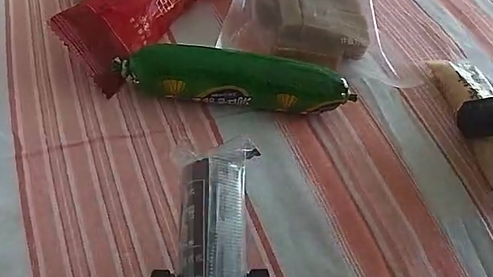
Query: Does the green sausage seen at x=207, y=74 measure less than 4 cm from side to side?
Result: Yes.
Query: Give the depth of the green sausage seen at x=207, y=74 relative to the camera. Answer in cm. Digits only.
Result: 18.8
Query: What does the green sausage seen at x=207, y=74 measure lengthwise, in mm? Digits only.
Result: 107
